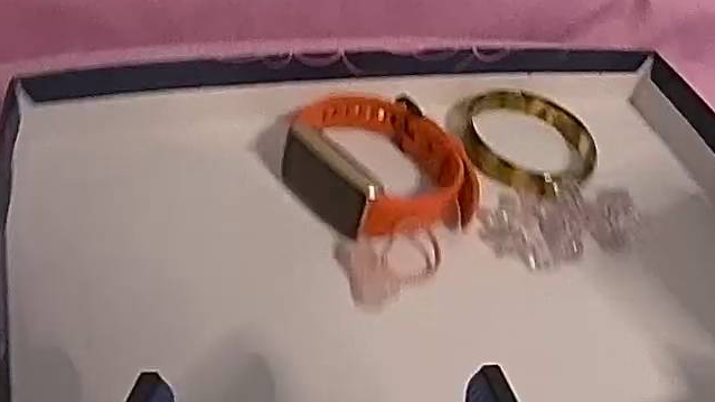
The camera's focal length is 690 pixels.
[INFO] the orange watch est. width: 6.8 centimeters
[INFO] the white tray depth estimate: 22.1 centimeters
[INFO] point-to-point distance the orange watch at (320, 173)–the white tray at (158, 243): 5.9 centimeters
